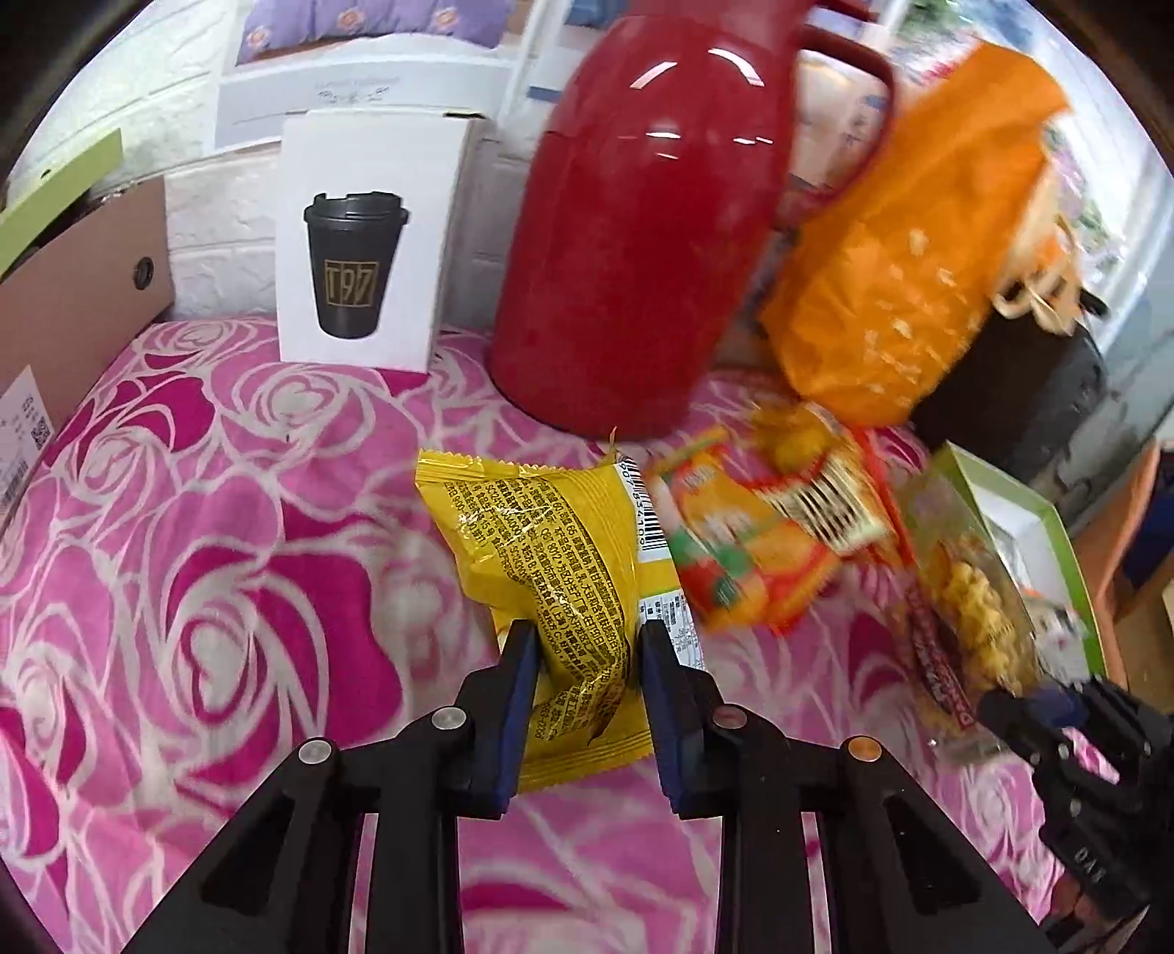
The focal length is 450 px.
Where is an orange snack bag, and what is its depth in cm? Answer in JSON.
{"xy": [734, 551], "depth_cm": 18.4}
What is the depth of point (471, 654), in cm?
14.8
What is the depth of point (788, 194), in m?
0.163
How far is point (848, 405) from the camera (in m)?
0.288
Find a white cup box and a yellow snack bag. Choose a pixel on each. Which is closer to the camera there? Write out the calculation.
White cup box: at (360, 243), depth: about 17.1 cm
Yellow snack bag: at (547, 558), depth: about 11.1 cm
Depths: 11.1 < 17.1
Closer to the camera: yellow snack bag
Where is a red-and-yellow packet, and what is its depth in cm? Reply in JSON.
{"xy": [830, 485], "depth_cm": 19.6}
